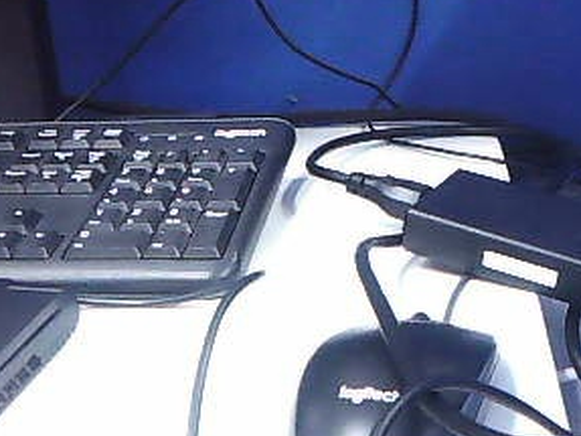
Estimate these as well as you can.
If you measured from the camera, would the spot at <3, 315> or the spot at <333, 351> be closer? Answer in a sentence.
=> The spot at <333, 351> is nearer.
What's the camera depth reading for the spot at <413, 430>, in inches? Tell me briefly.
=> Depth: 10.4 in.
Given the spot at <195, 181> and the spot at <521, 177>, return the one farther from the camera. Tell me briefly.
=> Looks like the spot at <521, 177>.
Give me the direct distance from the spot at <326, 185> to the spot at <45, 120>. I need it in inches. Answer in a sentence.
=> That's roughly 7.5 in.
